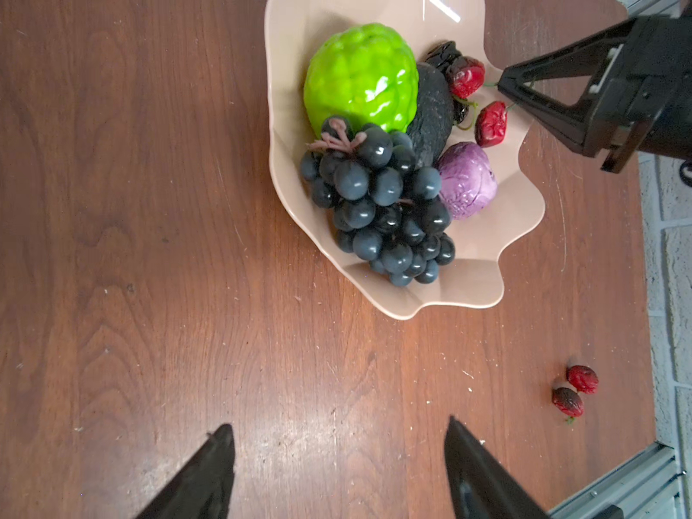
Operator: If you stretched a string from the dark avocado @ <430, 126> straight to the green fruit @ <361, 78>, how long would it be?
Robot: About 78 millimeters
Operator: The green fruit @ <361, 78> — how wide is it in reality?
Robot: About 71 millimeters
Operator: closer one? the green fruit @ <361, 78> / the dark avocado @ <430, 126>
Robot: The green fruit
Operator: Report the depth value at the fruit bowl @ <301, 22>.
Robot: About 184 millimeters
